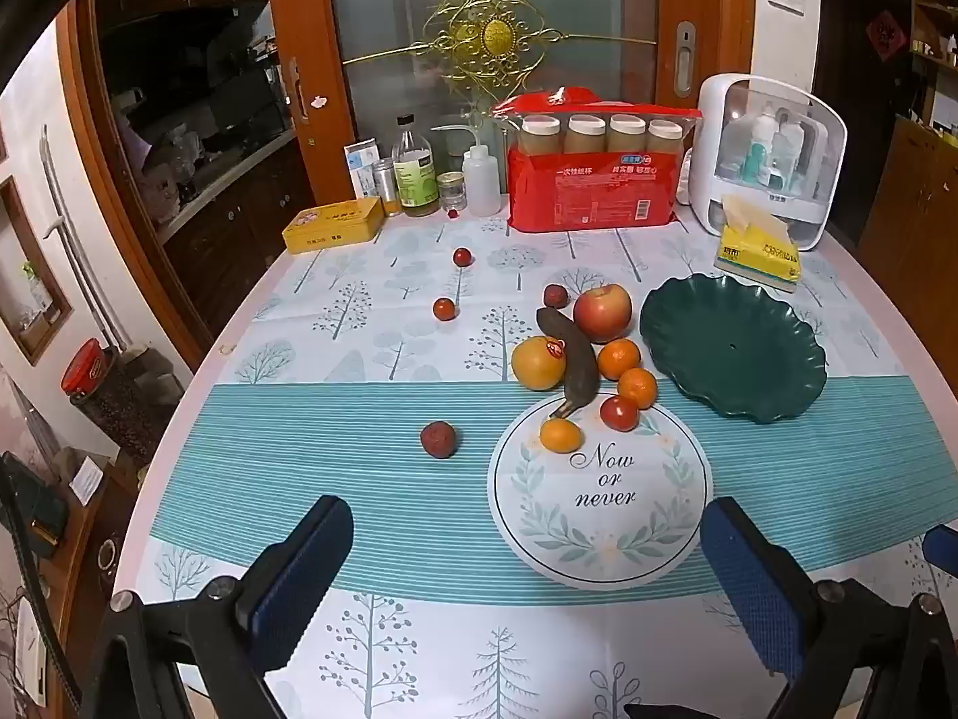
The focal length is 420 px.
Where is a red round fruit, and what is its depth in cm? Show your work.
Position in the image: (619, 412)
Edges: (600, 407), (638, 419)
Apparent size = sqrt((638 - 600)^2 + (419 - 407)^2) = 40 px
Physical size ≈ 3.9 cm
Depth = focal length * physical size / apparent size = 420 * 3.9 / 40 = 41.0 cm
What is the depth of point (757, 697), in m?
0.215
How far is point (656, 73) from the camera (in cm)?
60.3
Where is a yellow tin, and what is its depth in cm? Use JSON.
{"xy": [334, 225], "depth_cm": 65.2}
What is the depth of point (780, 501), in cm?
32.8
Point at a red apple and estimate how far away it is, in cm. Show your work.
Position in the image: (602, 312)
Edges: (578, 326), (631, 300)
Apparent size = sqrt((631 - 578)^2 + (326 - 300)^2) = 59 px
Physical size ≈ 6.6 cm
Depth = focal length * physical size / apparent size = 420 * 6.6 / 59 = 47.0 cm
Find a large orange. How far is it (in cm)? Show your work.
Position in the image: (538, 363)
Edges: (511, 363), (565, 363)
Apparent size = 565 - 511 = 54 px
Physical size ≈ 5.4 cm
Depth = focal length * physical size / apparent size = 420 * 5.4 / 54 = 42.0 cm
